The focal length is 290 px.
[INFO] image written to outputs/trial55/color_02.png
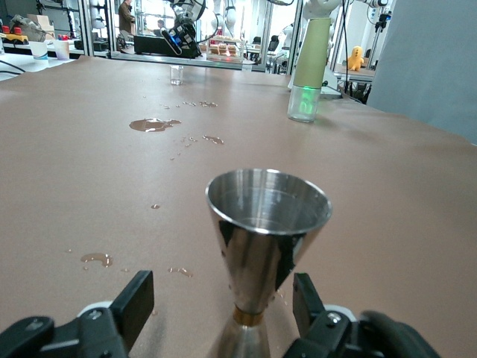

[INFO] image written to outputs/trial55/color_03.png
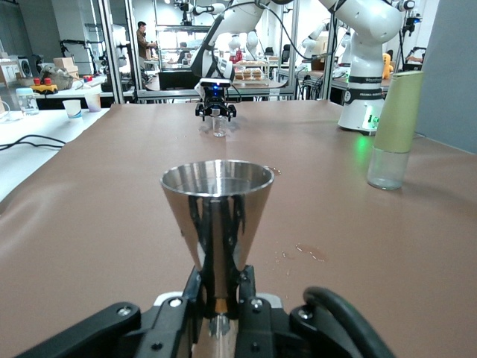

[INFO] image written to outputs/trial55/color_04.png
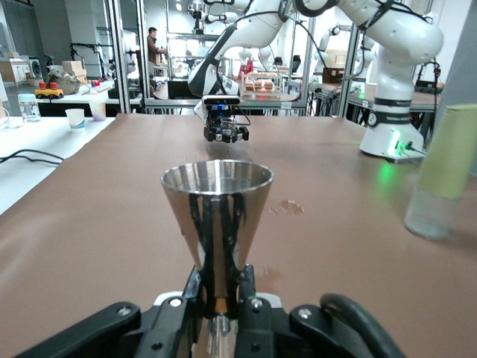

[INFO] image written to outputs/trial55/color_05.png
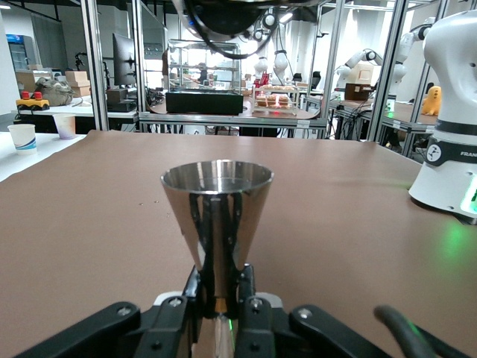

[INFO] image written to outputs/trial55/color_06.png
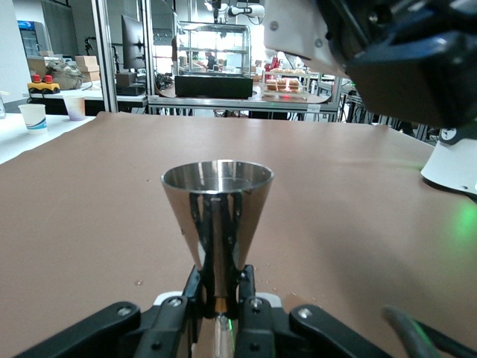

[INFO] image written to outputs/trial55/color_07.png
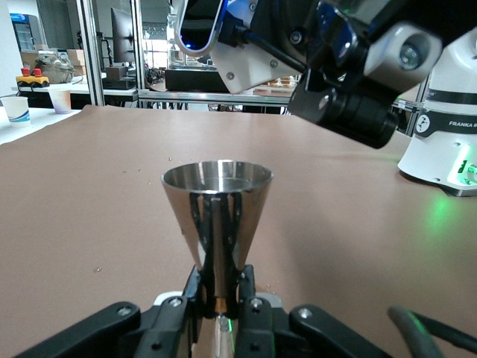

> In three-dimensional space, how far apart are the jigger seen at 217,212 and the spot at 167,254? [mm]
278 mm
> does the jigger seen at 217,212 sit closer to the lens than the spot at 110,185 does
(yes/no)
yes
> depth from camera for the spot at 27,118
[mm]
899 mm
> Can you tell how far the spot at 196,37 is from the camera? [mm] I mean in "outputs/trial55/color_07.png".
221 mm
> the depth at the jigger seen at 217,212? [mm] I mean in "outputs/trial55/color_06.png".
102 mm
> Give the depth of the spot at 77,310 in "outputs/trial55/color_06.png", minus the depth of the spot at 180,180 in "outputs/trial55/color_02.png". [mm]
-89 mm
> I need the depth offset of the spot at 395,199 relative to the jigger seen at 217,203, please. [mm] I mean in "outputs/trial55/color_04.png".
568 mm
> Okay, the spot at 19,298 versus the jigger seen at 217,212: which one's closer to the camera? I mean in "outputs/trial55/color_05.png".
the jigger seen at 217,212
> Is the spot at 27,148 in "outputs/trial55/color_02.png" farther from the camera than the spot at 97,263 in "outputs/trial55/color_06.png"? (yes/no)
yes
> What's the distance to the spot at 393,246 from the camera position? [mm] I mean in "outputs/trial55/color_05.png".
482 mm
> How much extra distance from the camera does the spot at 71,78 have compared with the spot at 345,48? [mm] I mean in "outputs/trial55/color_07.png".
1843 mm
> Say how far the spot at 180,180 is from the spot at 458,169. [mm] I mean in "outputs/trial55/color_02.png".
495 mm
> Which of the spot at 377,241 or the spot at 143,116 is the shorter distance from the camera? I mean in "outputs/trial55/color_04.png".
the spot at 377,241
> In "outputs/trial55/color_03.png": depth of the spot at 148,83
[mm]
2336 mm
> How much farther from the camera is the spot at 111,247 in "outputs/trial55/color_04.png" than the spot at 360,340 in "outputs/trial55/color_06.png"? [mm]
372 mm
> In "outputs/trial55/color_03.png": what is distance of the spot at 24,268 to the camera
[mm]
390 mm
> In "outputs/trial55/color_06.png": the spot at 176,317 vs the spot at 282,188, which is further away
the spot at 282,188
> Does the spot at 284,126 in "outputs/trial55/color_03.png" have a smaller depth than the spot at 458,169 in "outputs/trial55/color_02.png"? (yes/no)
no
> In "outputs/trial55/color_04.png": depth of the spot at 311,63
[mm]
2103 mm
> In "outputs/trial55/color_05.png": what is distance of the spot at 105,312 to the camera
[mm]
111 mm
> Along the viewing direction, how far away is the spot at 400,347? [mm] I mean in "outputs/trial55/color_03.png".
288 mm
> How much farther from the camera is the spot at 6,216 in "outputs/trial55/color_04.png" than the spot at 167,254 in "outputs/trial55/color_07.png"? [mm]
180 mm
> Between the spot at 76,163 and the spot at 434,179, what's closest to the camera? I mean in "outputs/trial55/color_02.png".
the spot at 76,163
